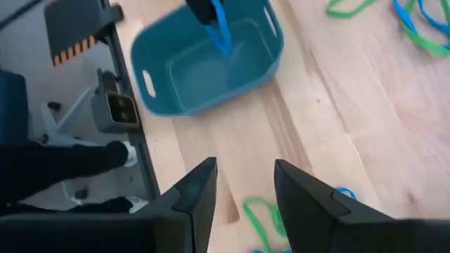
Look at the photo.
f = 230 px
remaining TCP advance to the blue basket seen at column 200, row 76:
19.4 cm
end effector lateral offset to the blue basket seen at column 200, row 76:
4.2 cm to the left
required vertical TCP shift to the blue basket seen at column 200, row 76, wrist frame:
1.5 cm up
